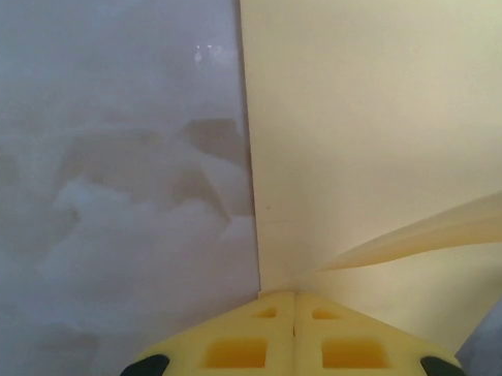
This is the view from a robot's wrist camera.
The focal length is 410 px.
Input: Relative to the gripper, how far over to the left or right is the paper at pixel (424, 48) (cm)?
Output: Right by 2.7cm
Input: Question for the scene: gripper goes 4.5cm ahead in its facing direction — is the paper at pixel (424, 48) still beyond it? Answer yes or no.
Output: No
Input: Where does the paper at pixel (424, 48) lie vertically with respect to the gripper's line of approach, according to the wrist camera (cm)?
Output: Up by 5.6cm
